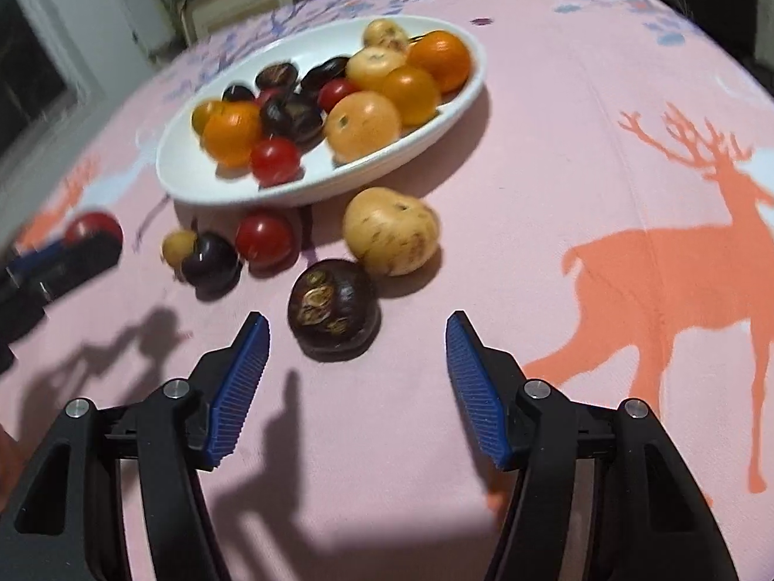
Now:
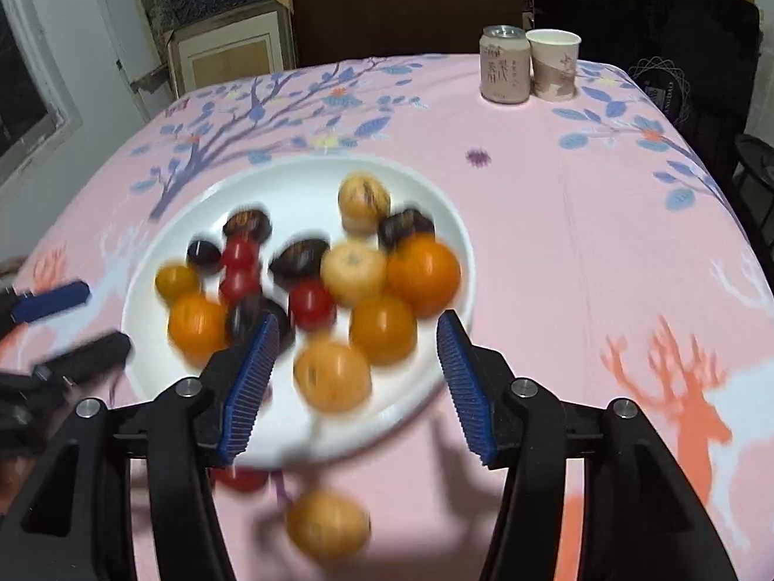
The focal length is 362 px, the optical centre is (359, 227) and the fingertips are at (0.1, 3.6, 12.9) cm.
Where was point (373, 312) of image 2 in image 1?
[395, 76]
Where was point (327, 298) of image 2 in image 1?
[353, 87]
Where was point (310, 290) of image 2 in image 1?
[337, 84]
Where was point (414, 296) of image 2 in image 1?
[431, 66]
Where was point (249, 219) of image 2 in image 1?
[278, 69]
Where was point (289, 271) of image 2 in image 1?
[317, 74]
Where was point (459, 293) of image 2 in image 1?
[472, 78]
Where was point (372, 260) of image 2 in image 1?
[393, 57]
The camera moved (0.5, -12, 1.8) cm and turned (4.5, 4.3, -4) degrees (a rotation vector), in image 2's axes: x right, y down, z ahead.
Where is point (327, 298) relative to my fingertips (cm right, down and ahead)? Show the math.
Same point in image 1: (353, 87)
Lens distortion: small
With the camera's turn undone = (353, 87) rotated by (-4.5, -4.3, 4) degrees = (335, 117)
Disparity in y = 117 − 298 = -181 px
Pixels from centre = 117 − 227 = -110 px
Depth = (focal length × move down − pixels from centre × move ahead) / disparity = (362 × (-12) − (-110) × 1.8) / (-181) = (-4344 − (-198)) / (-181) = -4146 / (-181) = 22.9 cm
Right of the camera = (x − centre x) × depth / focal length = (327 − 359) × 22.9 / 362 = -2.0 cm
Down from the camera = (y − centre y) × depth / focal length = (298 − 227) × 22.9 / 362 = 4.5 cm
Offset = (right, down, depth) − fingertips = (-2.0, 4.5, 22.9) − (0.1, 3.6, 12.9) = (-2.1, 0.9, 10.0) cm
Between the fingers? no
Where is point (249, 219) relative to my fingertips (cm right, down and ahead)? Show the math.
Same point in image 1: (278, 69)
Lens distortion: too large to triangulate
Estimated depth ≈ 28.6 cm
Right of the camera ≈ -9.0 cm
Down from the camera ≈ -0.6 cm
Offset = (right, down, depth) − fingertips = (-9.0, -0.6, 28.6) − (0.1, 3.6, 12.9) = (-9.1, -4.2, 15.7) cm
Between the fingers? no
